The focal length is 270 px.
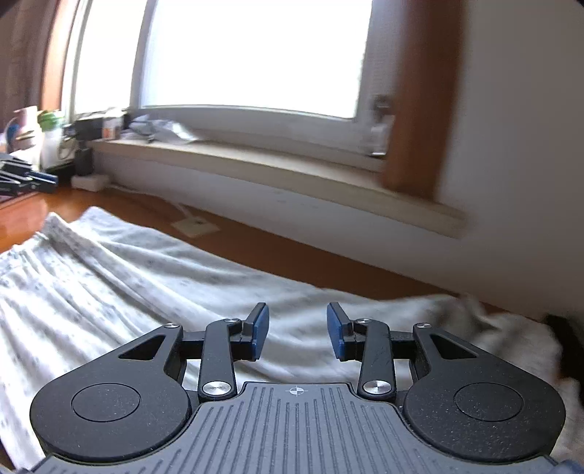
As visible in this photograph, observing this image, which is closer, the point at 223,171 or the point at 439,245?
the point at 439,245

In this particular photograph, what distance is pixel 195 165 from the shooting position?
39.8 cm

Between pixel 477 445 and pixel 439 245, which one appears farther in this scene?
pixel 439 245

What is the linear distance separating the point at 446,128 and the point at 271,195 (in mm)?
261

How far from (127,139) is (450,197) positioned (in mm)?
612

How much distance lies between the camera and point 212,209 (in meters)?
0.46

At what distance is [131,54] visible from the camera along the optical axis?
594mm

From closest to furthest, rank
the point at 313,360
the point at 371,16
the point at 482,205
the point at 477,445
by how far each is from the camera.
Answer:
the point at 477,445 < the point at 313,360 < the point at 482,205 < the point at 371,16

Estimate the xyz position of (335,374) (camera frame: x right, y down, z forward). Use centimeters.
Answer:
(2.8, 9.6, 18.3)

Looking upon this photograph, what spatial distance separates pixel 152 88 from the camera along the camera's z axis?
579 millimetres

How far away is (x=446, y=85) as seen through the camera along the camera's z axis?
0.24 m

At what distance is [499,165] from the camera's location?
10.03 inches

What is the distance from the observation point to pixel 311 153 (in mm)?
457

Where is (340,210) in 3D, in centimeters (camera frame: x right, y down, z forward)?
(5.7, -4.4, 36.6)

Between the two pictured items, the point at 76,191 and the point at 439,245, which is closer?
the point at 439,245

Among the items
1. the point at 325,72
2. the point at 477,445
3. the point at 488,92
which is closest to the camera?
the point at 477,445

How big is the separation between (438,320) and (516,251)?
0.16 meters

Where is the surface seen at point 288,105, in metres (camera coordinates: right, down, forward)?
(-0.018, -0.261, 0.473)

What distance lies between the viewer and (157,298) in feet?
0.74

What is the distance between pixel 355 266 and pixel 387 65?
0.32 meters

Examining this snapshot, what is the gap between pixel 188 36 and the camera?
488mm

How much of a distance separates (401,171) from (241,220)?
261 millimetres

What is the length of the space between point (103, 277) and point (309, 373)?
229mm
